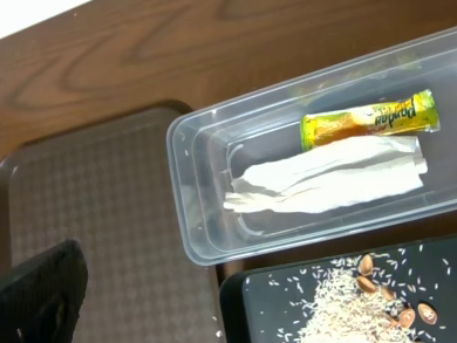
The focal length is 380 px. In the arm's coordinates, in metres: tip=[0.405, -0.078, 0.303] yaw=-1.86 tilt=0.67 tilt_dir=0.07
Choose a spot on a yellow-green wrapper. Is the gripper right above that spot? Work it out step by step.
Yellow-green wrapper: pixel (408, 115)
Where the gripper would land: (349, 229)
Gap right in the image ≈ 0.059 m
Gap up in the image ≈ 0.107 m
Image right, in the arm's axes = (cos(yaw), sin(yaw)) = (cos(-1.86), sin(-1.86)) = (-0.285, -0.958)
Image up, in the arm's axes = (-sin(yaw), cos(yaw)) = (0.958, -0.285)
Move = gap right × image right + gap up × image up = 0.059 × (-0.285, -0.958) + 0.107 × (0.958, -0.285) = (0.086, -0.087) m
Target = tip + move = (0.405, -0.078) + (0.086, -0.087) = (0.491, -0.165) m
Distance to move = √(0.086² + (-0.087)²) = 0.122 m
Lined up (within 0.02 m)? 0.122 ≥ 0.02, so no
